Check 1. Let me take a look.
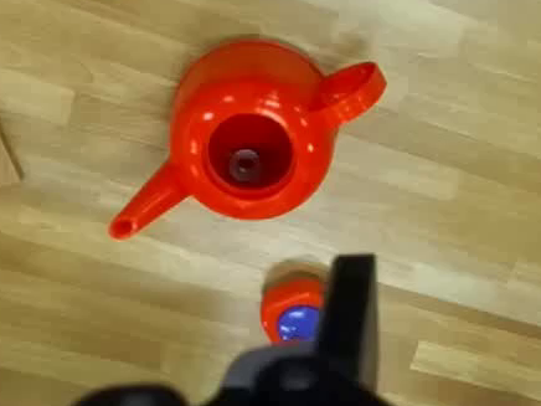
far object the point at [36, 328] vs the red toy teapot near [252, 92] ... The point at [36, 328].
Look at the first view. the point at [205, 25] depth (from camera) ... 614 mm.
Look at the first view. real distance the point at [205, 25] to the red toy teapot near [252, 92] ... 85 mm.
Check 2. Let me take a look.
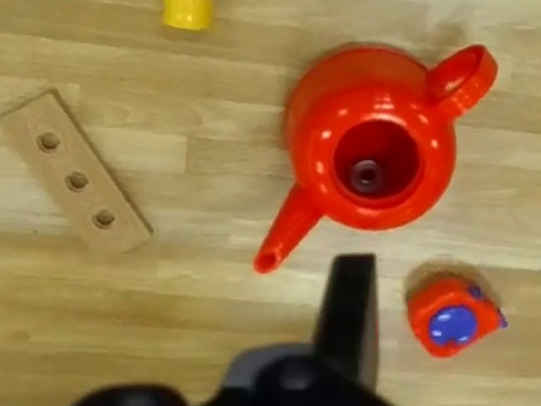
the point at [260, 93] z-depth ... 605 mm.
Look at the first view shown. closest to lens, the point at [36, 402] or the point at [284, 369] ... The point at [284, 369].
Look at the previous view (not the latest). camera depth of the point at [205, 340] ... 719 mm.
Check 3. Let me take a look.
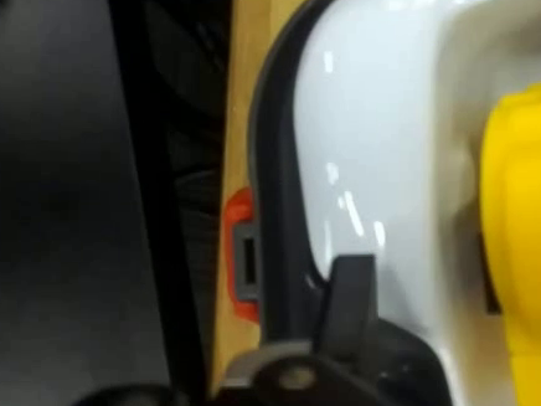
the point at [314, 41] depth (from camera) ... 164 mm.
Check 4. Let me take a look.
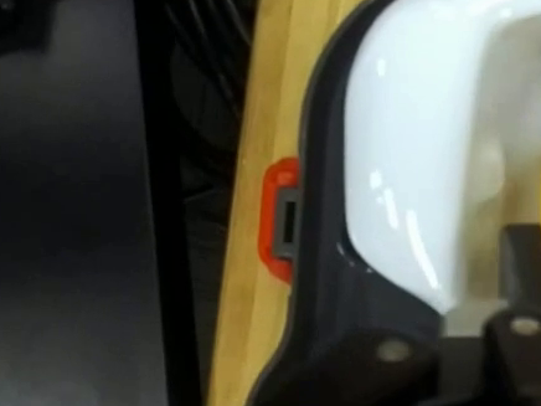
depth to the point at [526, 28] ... 170 mm.
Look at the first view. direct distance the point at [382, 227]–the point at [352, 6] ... 165 mm.
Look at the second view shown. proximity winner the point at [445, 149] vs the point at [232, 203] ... The point at [445, 149].
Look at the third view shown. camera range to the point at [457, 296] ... 155 mm.
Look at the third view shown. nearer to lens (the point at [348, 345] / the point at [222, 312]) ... The point at [348, 345].
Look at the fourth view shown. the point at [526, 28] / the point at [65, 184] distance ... 159 mm.
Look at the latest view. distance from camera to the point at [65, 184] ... 284 mm.
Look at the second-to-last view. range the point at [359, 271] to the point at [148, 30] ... 123 mm.
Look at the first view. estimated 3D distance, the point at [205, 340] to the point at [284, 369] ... 608 mm.
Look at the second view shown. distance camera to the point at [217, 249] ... 652 mm.
